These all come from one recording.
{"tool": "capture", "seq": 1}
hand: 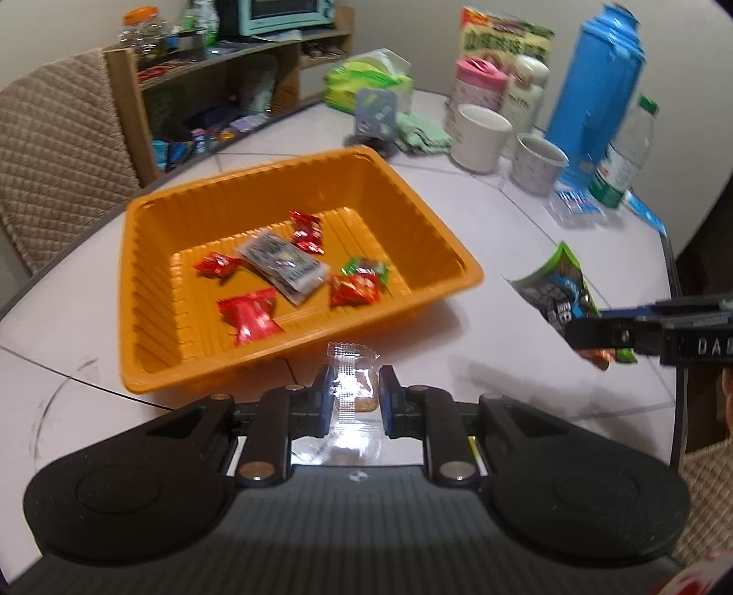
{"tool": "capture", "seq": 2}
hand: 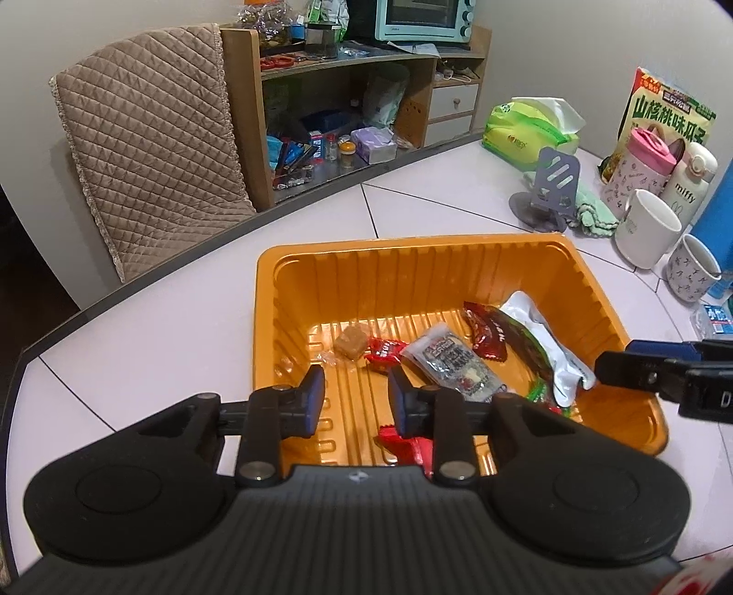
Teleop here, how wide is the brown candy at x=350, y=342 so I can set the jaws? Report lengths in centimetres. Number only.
2.3
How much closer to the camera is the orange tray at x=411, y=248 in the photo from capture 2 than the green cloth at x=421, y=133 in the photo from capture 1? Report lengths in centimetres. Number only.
22.4
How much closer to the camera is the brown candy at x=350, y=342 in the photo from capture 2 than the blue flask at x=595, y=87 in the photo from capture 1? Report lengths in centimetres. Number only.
10.0
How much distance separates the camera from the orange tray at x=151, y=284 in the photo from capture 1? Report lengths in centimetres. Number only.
25.7
